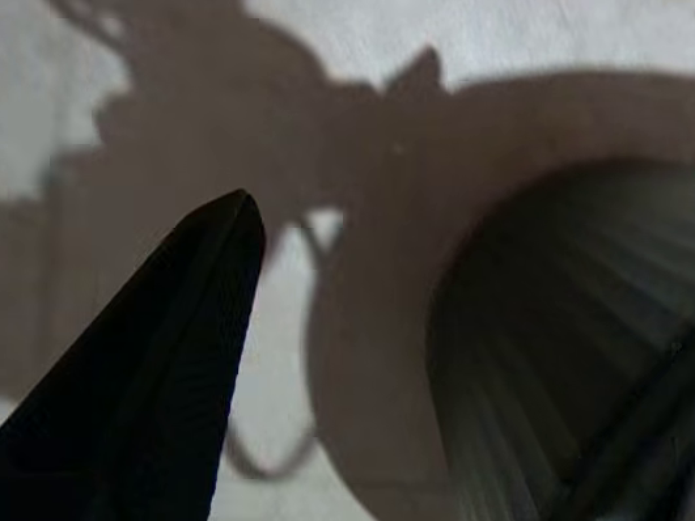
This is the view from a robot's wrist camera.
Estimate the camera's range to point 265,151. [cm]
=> 41.1 cm.
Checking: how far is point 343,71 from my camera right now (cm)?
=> 40.4 cm.
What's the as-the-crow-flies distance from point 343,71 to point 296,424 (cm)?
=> 17.7 cm.
